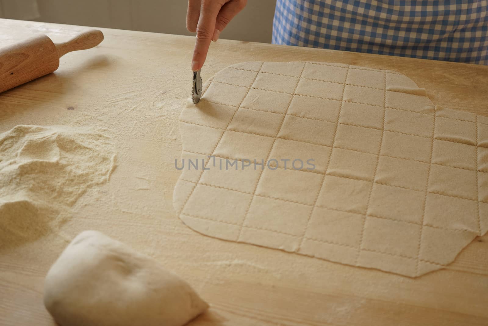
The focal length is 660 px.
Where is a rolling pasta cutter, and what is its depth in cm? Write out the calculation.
Pixel: (196, 87)
Edges: (195, 103), (197, 70)
Span in pixels = sqrt((197 - 195)^2 + (103 - 70)^2) = 33 px
Actual span: about 3.7 cm
Distance = focal length * actual span / span in pixels = 660 * 3.7 / 33 = 74.0 cm
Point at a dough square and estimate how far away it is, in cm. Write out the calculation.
Pixel: (290, 184)
Edges: (259, 183), (319, 187)
Span in pixels = sqrt((319 - 259)^2 + (187 - 183)^2) = 60 px
Actual span: about 6.0 cm
Distance = focal length * actual span / span in pixels = 660 * 6.0 / 60 = 66.0 cm
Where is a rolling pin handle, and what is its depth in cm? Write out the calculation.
Pixel: (80, 42)
Edges: (57, 51), (103, 34)
Span in pixels = sqrt((103 - 57)^2 + (51 - 34)^2) = 49 px
Actual span: about 6.1 cm
Distance = focal length * actual span / span in pixels = 660 * 6.1 / 49 = 82.2 cm
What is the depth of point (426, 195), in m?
0.64
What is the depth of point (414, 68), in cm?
82.2
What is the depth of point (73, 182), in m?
0.64
